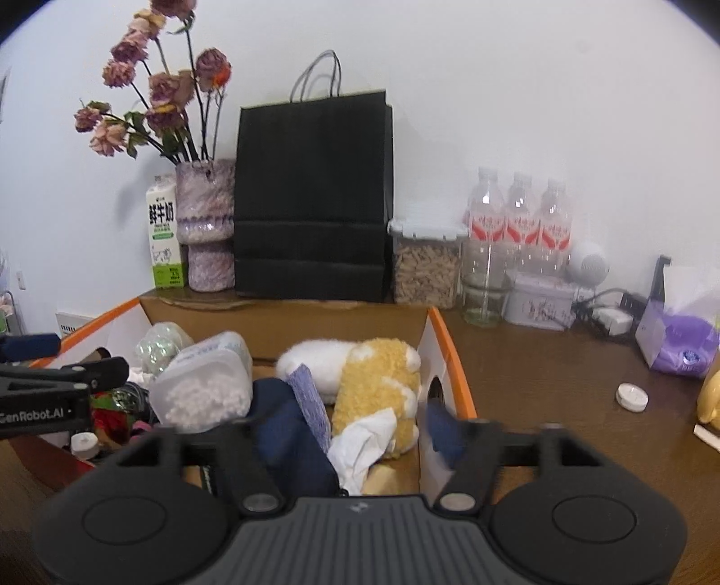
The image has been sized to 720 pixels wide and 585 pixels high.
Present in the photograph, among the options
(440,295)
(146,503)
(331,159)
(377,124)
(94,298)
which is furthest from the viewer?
(94,298)

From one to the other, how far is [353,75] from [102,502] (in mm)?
657

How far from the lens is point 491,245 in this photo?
478mm

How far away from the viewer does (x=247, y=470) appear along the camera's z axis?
6.7cm

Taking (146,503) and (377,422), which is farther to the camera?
(377,422)

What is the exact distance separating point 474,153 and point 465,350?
14.01 inches

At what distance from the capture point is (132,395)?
222mm

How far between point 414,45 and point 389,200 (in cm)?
31.9

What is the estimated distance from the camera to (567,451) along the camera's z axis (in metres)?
0.074

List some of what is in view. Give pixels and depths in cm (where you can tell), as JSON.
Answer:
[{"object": "white lid", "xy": [632, 396], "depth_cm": 26.4}, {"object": "purple tissue pack", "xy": [680, 342]}, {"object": "orange-rimmed cardboard box", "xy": [455, 356], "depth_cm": 21.9}, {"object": "grain jar", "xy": [425, 263], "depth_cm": 48.5}, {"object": "clear tub", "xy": [203, 383]}, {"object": "white round cap", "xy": [84, 443]}]

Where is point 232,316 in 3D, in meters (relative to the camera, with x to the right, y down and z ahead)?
(-0.132, -0.009, 0.329)

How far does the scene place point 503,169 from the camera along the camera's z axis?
19.68 inches

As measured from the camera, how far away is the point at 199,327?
1.102 ft

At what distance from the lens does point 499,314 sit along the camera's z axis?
0.458 meters

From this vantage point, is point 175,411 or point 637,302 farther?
point 637,302

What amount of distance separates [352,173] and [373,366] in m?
0.328

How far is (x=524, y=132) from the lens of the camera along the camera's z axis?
18.26 inches

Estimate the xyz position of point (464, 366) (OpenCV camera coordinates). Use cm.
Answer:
(11.3, 4.5, 35.1)
